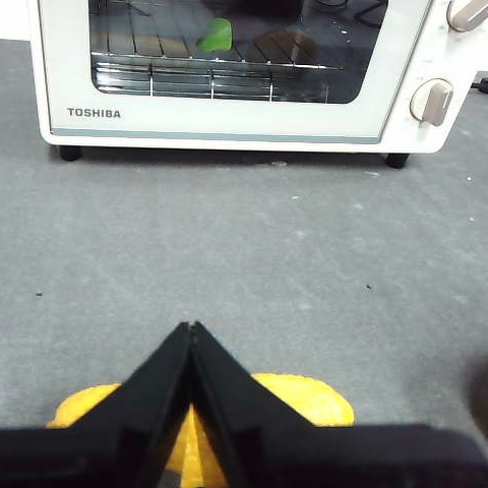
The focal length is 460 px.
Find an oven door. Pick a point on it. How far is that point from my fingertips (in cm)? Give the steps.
Where the fingertips would meet: at (193, 355), depth ≈ 12.3 cm
Oven door: at (242, 122), depth ≈ 39.7 cm
Forward = object depth - fingertip depth = 39.7 - 12.3 = 27.4 cm
Right of the fingertips ≈ 4.4 cm
Down from the fingertips ≈ -13.5 cm
Total distance = √(forward² + right² + down²) = √(27.4² + 4.4² + (-13.5)²) = 30.9 cm
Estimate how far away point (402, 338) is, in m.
0.287
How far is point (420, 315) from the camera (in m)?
0.304
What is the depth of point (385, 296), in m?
0.315
